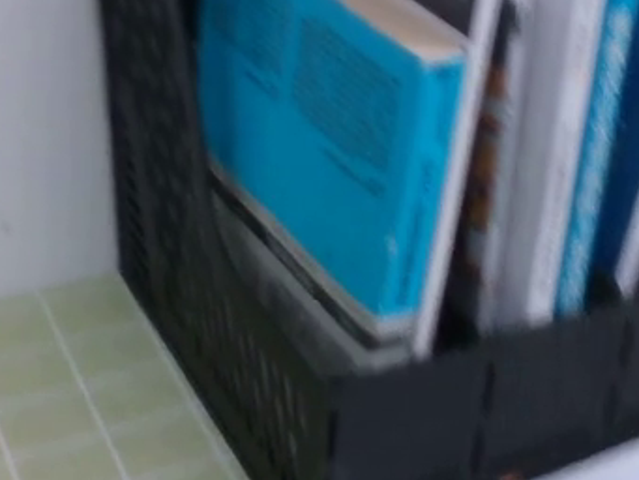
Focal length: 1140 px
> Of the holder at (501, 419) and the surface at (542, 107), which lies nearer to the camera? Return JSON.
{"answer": "surface at (542, 107)"}
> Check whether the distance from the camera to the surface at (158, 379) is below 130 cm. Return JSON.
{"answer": true}
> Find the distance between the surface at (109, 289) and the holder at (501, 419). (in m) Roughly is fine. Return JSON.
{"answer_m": 0.29}
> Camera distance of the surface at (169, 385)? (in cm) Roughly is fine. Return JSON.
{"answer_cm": 64}
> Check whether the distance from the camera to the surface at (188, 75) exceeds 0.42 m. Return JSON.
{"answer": true}
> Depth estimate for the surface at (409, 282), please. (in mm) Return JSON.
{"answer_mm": 454}
